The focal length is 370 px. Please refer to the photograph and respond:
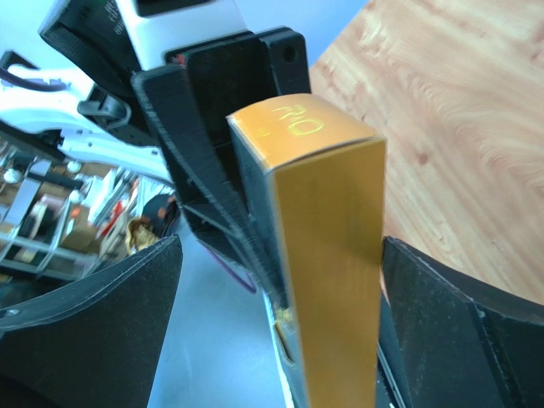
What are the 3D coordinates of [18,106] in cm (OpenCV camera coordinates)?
(-27.0, -10.4, 39.2)

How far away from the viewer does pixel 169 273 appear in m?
0.14

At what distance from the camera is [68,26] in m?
0.20

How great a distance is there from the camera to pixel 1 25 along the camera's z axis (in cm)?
59.4

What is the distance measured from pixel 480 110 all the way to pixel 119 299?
15.70 inches

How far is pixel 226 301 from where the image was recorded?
0.59 meters

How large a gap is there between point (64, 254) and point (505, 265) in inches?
177.25

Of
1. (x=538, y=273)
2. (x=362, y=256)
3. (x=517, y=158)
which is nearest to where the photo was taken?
(x=362, y=256)

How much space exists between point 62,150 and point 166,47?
385 mm

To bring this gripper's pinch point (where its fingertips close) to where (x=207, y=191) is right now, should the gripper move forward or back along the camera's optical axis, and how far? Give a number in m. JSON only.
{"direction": "forward", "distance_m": 0.021}

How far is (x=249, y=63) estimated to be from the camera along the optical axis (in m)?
0.18

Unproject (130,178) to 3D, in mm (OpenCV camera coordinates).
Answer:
(-501, -90, 1306)

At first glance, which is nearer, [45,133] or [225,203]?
[225,203]

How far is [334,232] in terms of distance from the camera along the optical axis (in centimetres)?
12.8

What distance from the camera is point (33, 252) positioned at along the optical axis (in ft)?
13.03

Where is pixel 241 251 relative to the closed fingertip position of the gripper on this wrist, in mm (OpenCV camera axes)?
(-19, 9, 48)

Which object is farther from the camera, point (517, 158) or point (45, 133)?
point (45, 133)

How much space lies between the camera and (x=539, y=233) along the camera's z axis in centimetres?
29.2

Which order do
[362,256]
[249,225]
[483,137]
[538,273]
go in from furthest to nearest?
[483,137] → [538,273] → [249,225] → [362,256]

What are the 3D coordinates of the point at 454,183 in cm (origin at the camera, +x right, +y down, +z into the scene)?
(18.6, -2.1, 36.8)

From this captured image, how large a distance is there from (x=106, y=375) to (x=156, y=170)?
0.42 meters

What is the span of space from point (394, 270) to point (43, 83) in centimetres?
40.2

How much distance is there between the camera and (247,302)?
0.55m

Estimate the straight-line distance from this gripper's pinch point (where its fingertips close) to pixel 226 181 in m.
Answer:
0.04

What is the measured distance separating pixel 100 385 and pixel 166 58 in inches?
5.79

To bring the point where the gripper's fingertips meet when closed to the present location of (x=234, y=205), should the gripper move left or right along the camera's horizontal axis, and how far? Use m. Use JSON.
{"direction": "left", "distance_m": 0.020}

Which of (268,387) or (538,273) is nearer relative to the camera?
(538,273)
